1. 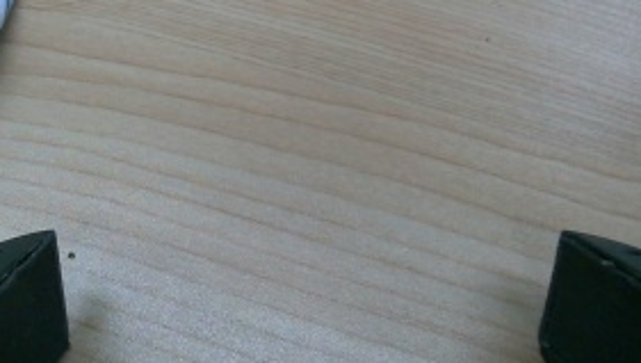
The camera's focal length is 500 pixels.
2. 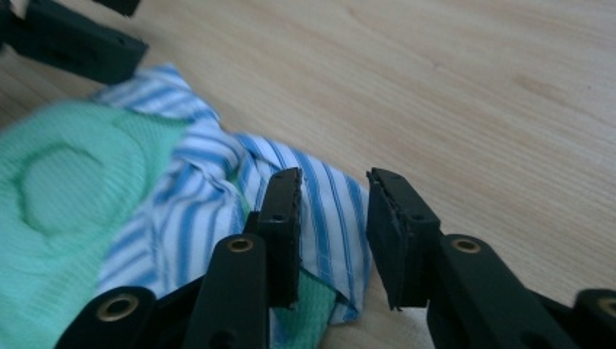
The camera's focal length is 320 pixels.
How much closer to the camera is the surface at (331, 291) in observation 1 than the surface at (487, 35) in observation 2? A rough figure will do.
2 inches.
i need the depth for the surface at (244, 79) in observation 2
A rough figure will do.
Roughly 6 inches.
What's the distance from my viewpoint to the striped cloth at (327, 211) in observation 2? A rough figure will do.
Roughly 4 inches.
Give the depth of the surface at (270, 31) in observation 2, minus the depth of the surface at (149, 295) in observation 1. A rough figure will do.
3 inches.
